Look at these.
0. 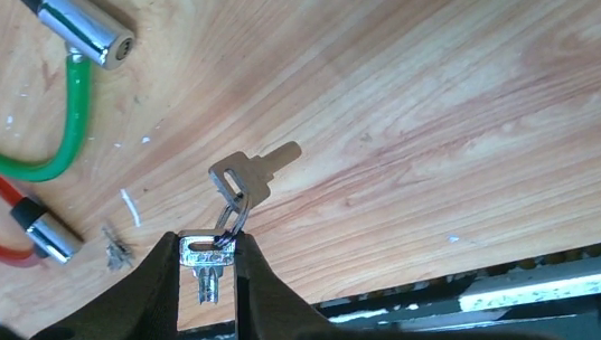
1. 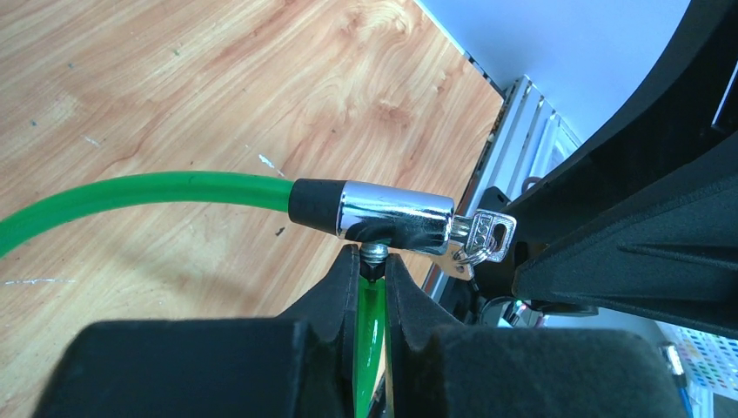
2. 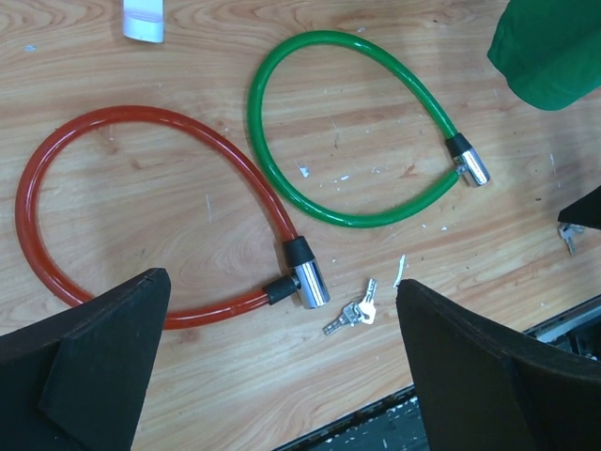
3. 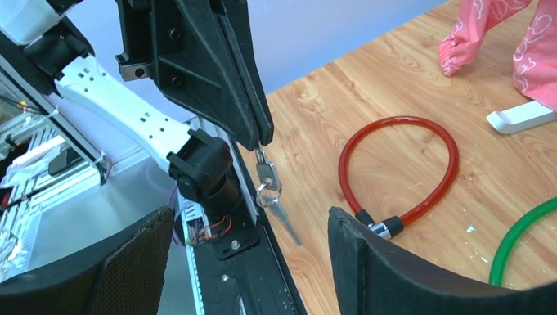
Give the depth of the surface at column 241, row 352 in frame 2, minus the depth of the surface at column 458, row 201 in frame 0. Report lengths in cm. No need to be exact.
13 centimetres.
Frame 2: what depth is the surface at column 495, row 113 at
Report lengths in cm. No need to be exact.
47 centimetres.
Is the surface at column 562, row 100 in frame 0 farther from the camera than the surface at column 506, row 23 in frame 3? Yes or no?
No.
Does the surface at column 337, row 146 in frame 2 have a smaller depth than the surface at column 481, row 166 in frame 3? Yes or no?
Yes.
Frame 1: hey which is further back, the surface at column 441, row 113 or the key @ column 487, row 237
The surface at column 441, row 113.
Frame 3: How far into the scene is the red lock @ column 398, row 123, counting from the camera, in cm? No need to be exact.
59 centimetres.
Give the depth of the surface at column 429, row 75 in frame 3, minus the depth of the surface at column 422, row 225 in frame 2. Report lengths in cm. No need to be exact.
23 centimetres.
